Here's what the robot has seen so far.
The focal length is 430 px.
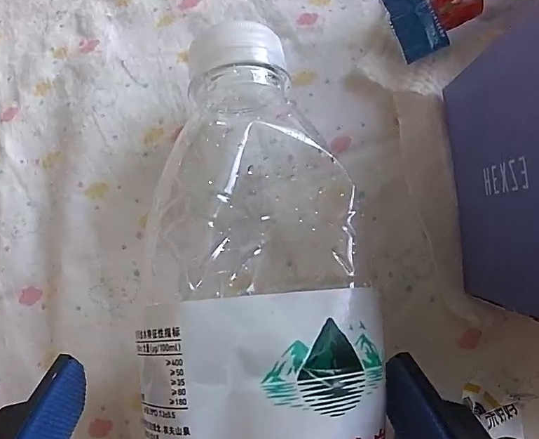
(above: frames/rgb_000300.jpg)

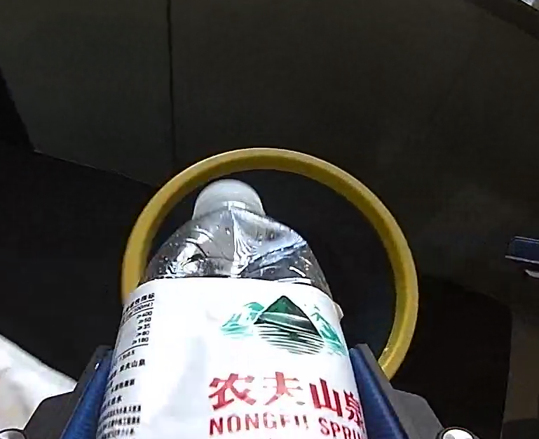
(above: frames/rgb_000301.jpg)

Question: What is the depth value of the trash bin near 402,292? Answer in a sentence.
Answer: I'd estimate 0.340 m.

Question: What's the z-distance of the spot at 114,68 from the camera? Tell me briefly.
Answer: 0.682 m from the camera.

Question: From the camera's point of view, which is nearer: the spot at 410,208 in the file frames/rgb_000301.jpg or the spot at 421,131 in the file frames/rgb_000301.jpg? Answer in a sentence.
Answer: The spot at 421,131 in the file frames/rgb_000301.jpg is in front.

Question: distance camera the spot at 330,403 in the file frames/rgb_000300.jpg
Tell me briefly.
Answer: About 0.091 m from the camera.

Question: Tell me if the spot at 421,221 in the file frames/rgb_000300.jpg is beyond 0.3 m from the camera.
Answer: No.

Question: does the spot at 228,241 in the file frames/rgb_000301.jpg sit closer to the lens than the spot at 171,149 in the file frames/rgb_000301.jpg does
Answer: Yes.

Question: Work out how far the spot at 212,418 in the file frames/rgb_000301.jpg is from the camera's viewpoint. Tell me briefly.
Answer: About 0.075 m from the camera.

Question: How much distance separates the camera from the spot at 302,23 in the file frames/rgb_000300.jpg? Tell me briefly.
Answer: Estimated at 0.171 m.

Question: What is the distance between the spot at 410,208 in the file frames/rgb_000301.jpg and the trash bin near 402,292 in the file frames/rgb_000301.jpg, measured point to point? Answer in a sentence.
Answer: They're about 0.507 m apart.

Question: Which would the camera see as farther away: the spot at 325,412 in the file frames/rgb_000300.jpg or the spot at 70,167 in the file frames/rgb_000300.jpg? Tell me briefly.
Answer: Farther: the spot at 70,167 in the file frames/rgb_000300.jpg

